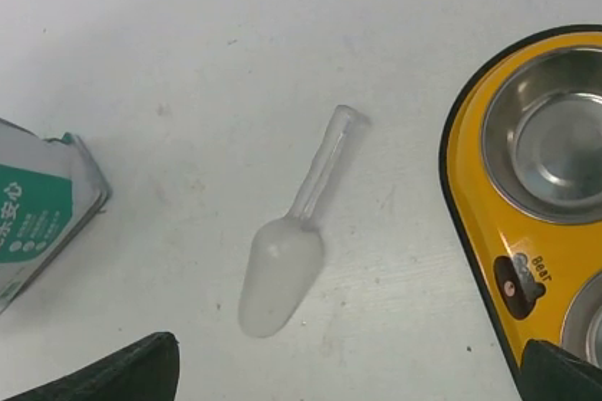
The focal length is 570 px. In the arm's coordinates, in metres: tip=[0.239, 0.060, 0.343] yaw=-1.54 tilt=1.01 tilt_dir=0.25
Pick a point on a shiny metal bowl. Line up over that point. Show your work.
Shiny metal bowl: pixel (579, 132)
Spot straight below the gripper: (493, 339)
Offset right in the image ≈ 0.074 m
Offset up in the image ≈ 0.167 m
Image right, in the arm's axes = (cos(yaw), sin(yaw)) = (cos(-1.54), sin(-1.54)) = (0.031, -1.000)
Image up, in the arm's axes = (-sin(yaw), cos(yaw)) = (1.000, 0.031)
Move = offset right · image right + offset up · image up = 0.074 · (0.031, -1.000) + 0.167 · (1.000, 0.031) = (0.169, -0.069) m
New position = tip + move = (0.239, 0.060) + (0.169, -0.069) = (0.408, -0.009) m
Length of the move = √(0.169² + (-0.069)²) = 0.183 m
Lined up before moving (within 0.02 m)? 0.183 ≥ 0.02, so no
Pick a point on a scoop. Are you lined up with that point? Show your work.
Scoop: pixel (288, 249)
Spot straight below the gripper: (493, 339)
Offset right in the image ≈ -0.189 m
Offset up in the image ≈ 0.085 m
Image right, in the arm's axes = (cos(yaw), sin(yaw)) = (cos(-1.54), sin(-1.54)) = (0.031, -1.000)
Image up, in the arm's axes = (-sin(yaw), cos(yaw)) = (1.000, 0.031)
Move = offset right · image right + offset up · image up = -0.189 · (0.031, -1.000) + 0.085 · (1.000, 0.031) = (0.079, 0.192) m
New position = tip + move = (0.239, 0.060) + (0.079, 0.192) = (0.318, 0.252) m
Length of the move = √(0.079² + 0.192²) = 0.208 m
Lined up (within 0.02 m)? 0.208 ≥ 0.02, so no
